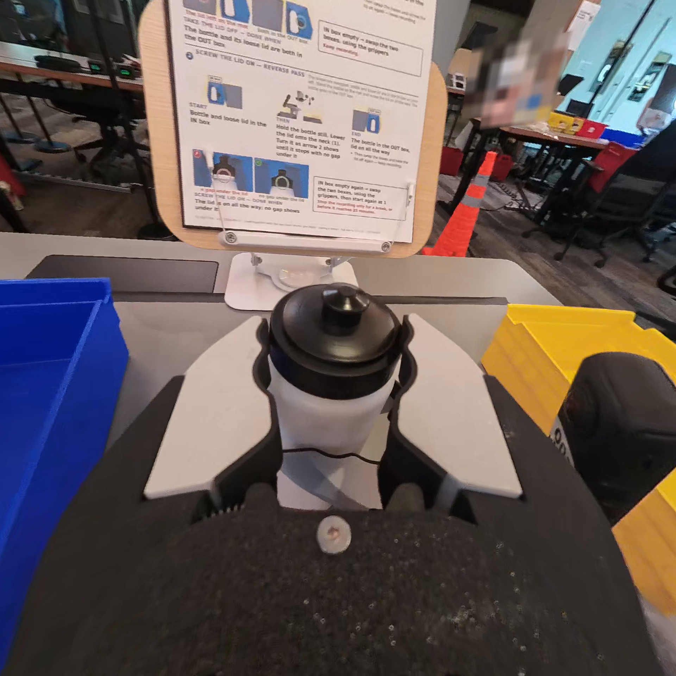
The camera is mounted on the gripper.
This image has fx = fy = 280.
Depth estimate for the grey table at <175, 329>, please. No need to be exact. Roughly 39 cm
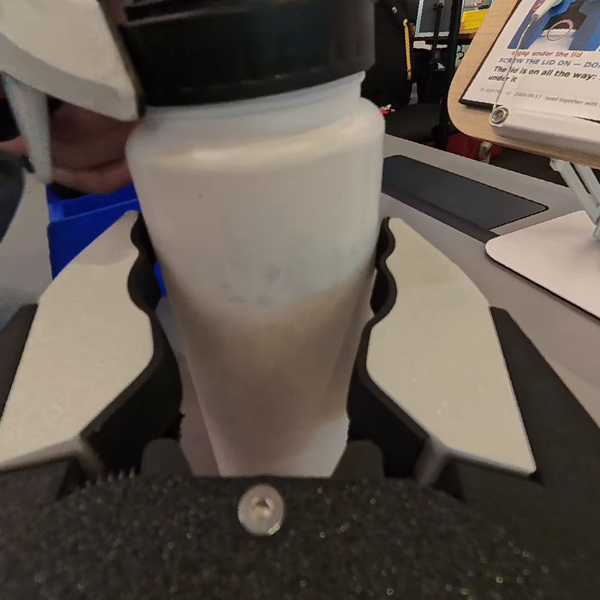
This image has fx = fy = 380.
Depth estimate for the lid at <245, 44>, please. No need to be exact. Roughly 6 cm
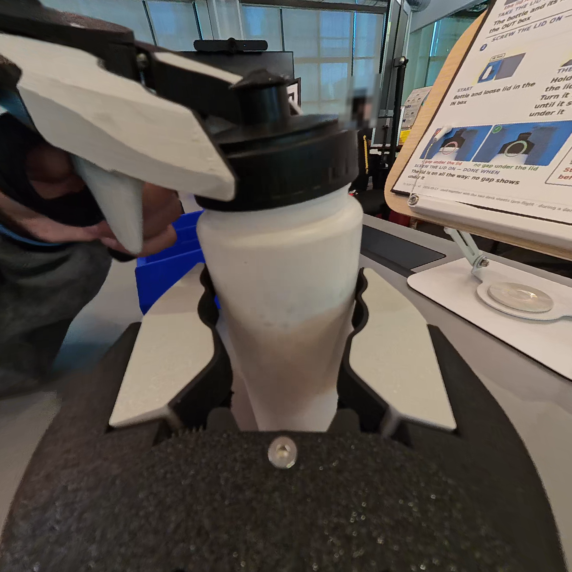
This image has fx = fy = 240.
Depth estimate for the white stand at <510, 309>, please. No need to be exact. Roughly 29 cm
